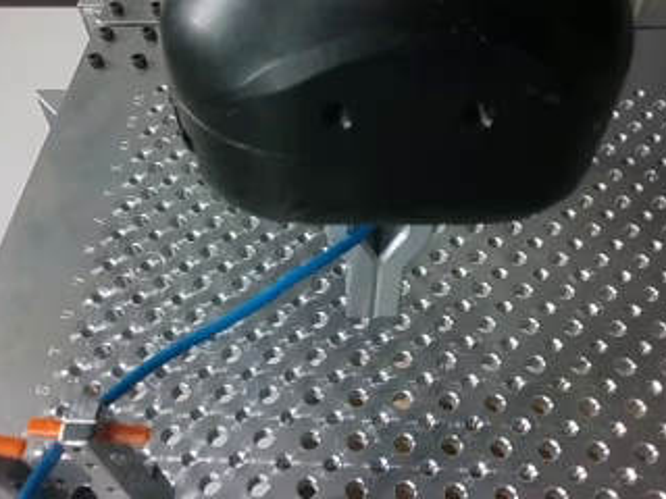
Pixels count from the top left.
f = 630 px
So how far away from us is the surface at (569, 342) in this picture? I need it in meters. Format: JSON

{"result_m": 0.297}

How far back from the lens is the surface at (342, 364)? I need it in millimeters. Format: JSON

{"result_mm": 292}

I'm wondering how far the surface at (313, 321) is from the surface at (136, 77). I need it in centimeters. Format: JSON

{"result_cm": 22.2}

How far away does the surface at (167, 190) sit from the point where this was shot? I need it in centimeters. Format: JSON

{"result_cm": 36.1}

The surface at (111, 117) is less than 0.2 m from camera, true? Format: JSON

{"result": false}

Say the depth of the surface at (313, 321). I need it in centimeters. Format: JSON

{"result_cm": 31.0}

